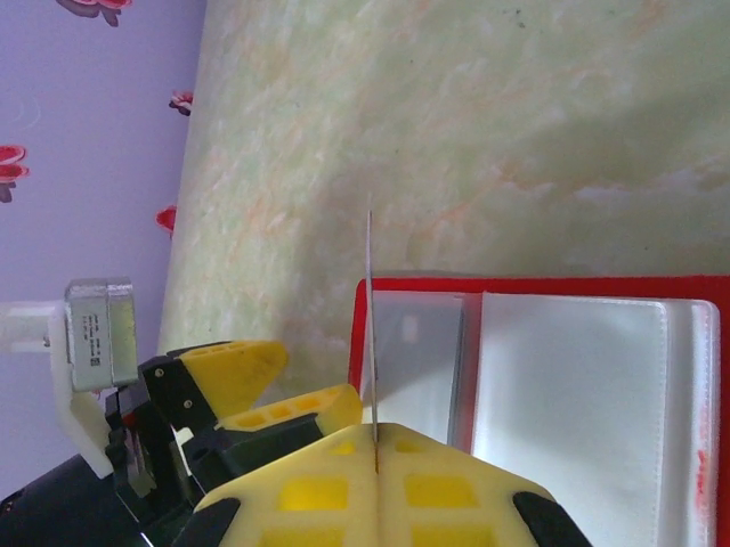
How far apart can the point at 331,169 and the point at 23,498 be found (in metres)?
0.219

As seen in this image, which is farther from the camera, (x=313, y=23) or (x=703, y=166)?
(x=313, y=23)

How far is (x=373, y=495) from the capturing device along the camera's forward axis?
0.210 ft

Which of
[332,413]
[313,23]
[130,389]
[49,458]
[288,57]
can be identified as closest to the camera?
[332,413]

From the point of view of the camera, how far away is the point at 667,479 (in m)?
0.117

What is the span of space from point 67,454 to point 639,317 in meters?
0.692

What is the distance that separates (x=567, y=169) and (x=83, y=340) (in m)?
0.191

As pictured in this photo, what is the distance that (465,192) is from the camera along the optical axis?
18.8 centimetres

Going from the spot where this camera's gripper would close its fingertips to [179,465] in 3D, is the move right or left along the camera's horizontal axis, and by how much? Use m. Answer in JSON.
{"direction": "left", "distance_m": 0.078}

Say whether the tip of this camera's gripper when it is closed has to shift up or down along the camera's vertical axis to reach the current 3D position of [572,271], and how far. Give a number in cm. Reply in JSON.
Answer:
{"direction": "up", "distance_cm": 3.7}

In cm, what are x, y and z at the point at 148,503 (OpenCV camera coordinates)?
(-8.3, 8.7, 16.6)

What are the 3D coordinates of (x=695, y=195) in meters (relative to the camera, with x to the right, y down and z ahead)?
(0.091, -0.022, 0.122)

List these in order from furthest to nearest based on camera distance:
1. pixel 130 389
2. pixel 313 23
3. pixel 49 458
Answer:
1. pixel 49 458
2. pixel 313 23
3. pixel 130 389

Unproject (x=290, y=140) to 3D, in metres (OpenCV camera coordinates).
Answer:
(-0.058, -0.099, 0.330)

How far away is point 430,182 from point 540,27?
74 millimetres

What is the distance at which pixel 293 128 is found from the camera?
0.329 m

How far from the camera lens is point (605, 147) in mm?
144

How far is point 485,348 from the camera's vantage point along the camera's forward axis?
166mm

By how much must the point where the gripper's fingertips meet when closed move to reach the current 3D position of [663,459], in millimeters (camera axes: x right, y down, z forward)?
(78, 14, 26)

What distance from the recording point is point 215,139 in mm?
478

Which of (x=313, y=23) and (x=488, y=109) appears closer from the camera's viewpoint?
(x=488, y=109)

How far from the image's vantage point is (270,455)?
0.532 ft

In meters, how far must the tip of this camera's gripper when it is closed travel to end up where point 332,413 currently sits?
0.092

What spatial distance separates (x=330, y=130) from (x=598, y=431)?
22.7 centimetres

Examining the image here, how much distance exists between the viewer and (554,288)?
0.494 ft

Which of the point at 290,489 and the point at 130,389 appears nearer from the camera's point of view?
the point at 290,489

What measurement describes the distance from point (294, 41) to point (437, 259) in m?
0.250
